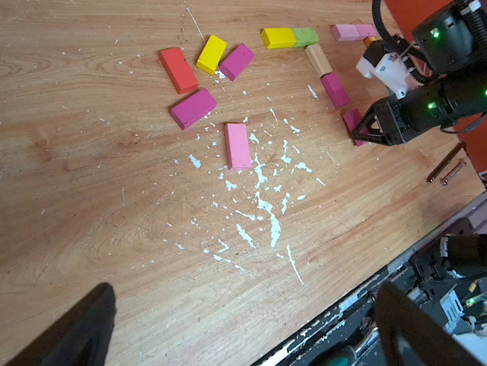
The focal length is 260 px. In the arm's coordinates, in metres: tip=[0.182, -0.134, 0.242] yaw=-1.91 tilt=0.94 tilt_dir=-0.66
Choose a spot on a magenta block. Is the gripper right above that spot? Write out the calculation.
Magenta block: at (336, 89)
Spot straight below the gripper: (162, 277)
Offset right in the image ≈ 0.270 m
Offset up in the image ≈ 0.288 m
Image right, in the arm's axes = (cos(yaw), sin(yaw)) = (cos(-1.91), sin(-1.91)) = (-0.333, -0.943)
Image up, in the arm's axes = (-sin(yaw), cos(yaw)) = (0.943, -0.333)
Move = offset right × image right + offset up × image up = 0.270 × (-0.333, -0.943) + 0.288 × (0.943, -0.333) = (0.182, -0.351) m
New position = tip + move = (0.182, -0.134) + (0.182, -0.351) = (0.364, -0.485) m
Distance to move = √(0.182² + (-0.351)²) = 0.395 m
Lined up (within 0.02 m)? 0.395 ≥ 0.02, so no
